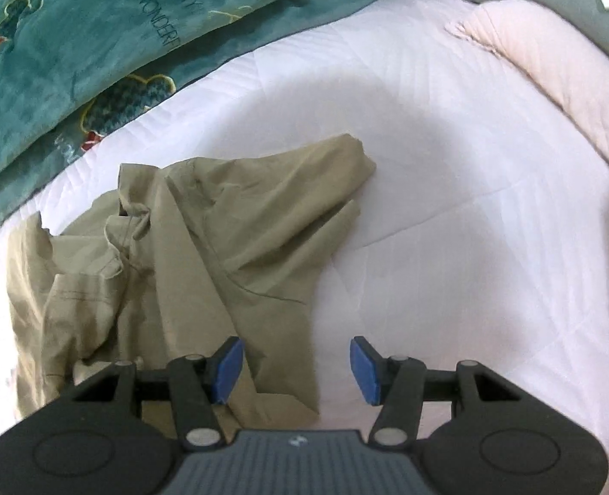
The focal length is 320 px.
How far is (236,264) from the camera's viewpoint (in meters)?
0.227

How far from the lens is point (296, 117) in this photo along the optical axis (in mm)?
329

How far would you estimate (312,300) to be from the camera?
8.92 inches

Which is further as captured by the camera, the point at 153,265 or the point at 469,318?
the point at 153,265

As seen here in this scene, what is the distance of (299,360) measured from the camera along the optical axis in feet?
0.639

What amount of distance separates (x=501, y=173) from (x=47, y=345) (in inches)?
15.87

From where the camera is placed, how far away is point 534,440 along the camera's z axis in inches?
1.70

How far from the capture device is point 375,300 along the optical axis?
0.718 ft

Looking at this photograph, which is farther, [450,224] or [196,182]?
[196,182]

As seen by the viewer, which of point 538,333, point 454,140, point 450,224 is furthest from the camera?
point 454,140

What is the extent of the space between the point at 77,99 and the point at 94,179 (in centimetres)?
12.1

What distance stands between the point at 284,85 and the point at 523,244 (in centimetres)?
31.9

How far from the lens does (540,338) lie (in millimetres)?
179

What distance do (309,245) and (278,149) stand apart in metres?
0.129

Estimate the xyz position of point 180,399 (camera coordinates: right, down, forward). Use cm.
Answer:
(-3.0, 3.6, 6.7)

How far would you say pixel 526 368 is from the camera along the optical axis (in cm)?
17.2

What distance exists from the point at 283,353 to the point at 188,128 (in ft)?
1.003

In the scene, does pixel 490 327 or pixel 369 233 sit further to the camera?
pixel 369 233

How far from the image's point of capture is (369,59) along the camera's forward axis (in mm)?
362

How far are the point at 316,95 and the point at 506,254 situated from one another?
0.263 m

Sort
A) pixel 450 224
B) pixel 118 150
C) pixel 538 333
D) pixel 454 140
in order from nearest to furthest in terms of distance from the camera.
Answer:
1. pixel 538 333
2. pixel 450 224
3. pixel 454 140
4. pixel 118 150

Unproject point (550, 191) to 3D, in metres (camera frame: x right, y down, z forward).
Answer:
(0.231, -0.057, 0.232)

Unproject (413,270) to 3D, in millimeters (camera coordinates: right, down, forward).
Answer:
(80, 16, 224)
